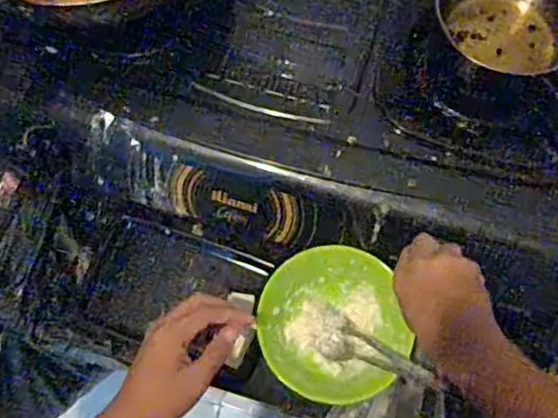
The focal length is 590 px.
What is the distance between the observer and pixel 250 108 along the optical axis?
60.1 centimetres

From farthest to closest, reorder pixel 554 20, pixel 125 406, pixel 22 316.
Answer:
pixel 22 316 → pixel 554 20 → pixel 125 406

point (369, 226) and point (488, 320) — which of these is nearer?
point (488, 320)

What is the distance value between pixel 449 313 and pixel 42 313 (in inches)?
17.20

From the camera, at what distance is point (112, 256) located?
2.213 feet

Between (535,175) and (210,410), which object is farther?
(210,410)

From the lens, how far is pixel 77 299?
26.42 inches

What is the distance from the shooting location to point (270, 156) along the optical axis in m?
0.61

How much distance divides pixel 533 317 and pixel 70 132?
51.9cm

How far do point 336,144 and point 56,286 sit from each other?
1.145ft

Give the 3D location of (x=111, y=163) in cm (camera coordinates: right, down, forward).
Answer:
(-17.9, -4.9, 63.8)

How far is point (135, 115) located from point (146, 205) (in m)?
0.10

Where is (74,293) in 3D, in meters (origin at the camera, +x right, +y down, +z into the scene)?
(-0.230, 0.095, 0.670)

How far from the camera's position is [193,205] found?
25.11 inches

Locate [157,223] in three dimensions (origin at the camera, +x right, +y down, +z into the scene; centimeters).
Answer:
(-13.7, 1.6, 66.9)

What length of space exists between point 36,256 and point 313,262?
31.4cm

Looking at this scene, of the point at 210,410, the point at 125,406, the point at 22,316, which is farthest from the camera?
the point at 210,410

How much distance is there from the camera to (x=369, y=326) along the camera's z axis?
0.64 m

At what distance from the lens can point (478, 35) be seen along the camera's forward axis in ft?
1.99

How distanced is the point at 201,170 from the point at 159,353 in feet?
0.68

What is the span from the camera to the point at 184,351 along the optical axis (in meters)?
0.50

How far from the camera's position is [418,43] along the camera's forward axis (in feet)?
1.98

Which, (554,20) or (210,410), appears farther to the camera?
(210,410)
